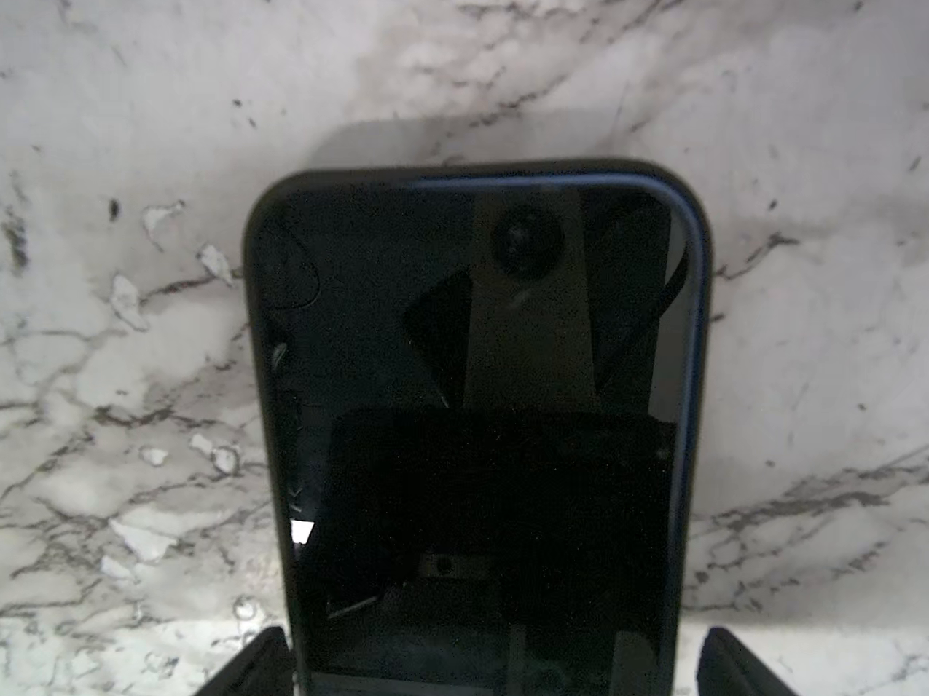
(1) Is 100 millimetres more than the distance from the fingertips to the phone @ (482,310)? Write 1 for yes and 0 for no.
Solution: 1
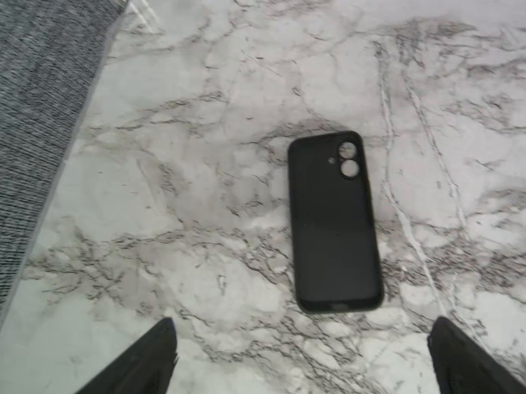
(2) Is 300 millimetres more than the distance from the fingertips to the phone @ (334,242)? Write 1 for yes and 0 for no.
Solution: 1
